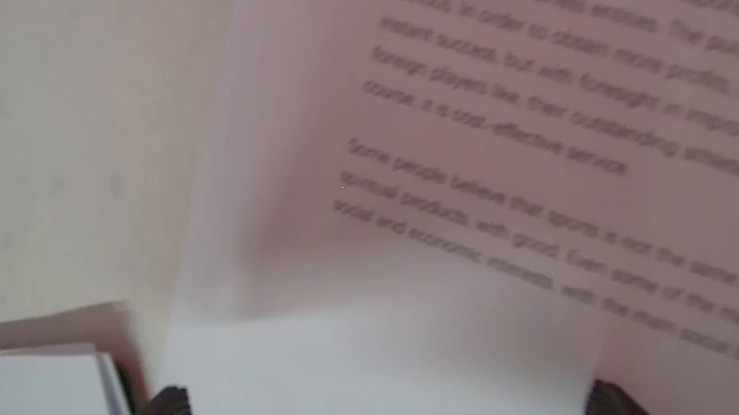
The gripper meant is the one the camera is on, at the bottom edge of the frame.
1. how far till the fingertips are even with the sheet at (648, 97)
0.022 meters
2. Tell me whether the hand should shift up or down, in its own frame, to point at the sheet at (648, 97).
up
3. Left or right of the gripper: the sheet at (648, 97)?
right
